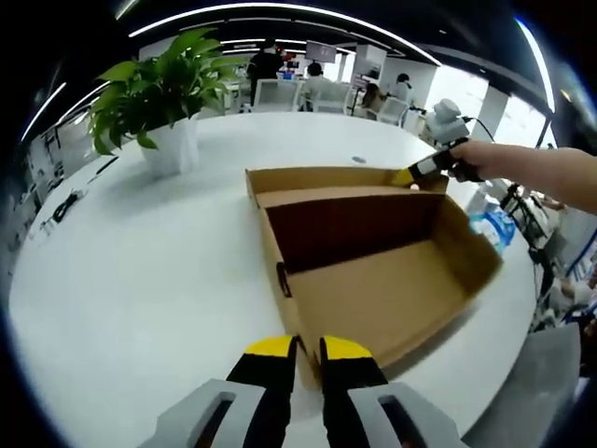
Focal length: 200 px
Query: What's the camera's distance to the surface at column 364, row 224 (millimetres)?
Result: 224 mm
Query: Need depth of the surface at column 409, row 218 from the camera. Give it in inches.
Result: 10.4 in
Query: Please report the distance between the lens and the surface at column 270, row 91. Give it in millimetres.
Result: 1479 mm
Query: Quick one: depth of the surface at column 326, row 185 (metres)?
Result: 0.340 m
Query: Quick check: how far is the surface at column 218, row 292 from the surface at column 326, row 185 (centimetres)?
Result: 24.9 cm
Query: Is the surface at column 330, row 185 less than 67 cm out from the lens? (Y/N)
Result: Y
